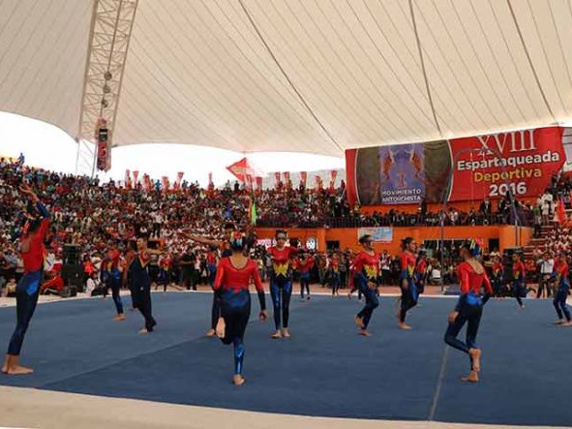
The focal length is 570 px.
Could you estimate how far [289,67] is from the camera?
1249 inches

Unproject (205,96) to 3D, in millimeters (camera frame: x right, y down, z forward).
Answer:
(-5059, -7437, 36076)

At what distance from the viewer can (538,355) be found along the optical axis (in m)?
8.17

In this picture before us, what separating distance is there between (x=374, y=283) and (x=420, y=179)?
2588 cm

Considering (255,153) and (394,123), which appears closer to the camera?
(394,123)

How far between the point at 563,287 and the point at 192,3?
79.2 ft

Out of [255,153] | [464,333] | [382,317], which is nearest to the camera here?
[464,333]

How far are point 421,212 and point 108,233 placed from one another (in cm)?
1735

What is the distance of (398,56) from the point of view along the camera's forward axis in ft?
96.1

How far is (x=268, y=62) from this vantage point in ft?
105

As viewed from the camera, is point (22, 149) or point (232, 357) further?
point (22, 149)

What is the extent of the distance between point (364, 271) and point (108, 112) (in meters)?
32.0

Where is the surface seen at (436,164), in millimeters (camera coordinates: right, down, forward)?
(9288, -3096, 35195)

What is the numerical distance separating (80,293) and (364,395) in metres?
17.9

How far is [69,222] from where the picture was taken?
3026 cm

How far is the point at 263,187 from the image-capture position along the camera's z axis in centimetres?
4725

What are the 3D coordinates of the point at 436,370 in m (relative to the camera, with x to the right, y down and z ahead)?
(1.88, 1.95, 7.17)

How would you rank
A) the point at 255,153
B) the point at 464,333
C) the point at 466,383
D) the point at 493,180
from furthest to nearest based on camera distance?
1. the point at 255,153
2. the point at 493,180
3. the point at 464,333
4. the point at 466,383

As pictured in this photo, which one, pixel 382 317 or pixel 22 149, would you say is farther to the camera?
pixel 22 149

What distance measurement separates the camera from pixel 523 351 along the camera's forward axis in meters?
8.62

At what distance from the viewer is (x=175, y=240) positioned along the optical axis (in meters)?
32.0

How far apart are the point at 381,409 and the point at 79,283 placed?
18.6m

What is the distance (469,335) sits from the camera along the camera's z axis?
6959mm
